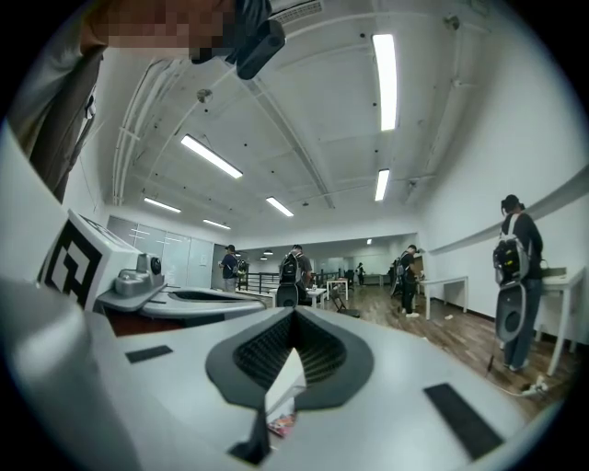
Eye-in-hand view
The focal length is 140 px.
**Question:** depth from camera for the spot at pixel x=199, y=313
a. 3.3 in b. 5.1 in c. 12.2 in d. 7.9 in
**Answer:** a. 3.3 in

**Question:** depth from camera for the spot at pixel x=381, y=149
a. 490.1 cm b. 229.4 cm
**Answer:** b. 229.4 cm

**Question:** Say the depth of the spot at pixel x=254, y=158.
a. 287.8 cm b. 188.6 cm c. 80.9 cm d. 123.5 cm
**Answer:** a. 287.8 cm

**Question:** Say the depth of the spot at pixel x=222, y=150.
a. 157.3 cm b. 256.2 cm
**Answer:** b. 256.2 cm

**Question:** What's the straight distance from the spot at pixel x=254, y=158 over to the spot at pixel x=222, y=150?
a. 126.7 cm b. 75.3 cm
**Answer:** b. 75.3 cm

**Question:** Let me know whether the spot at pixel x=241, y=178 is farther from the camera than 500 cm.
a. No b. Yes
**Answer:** a. No

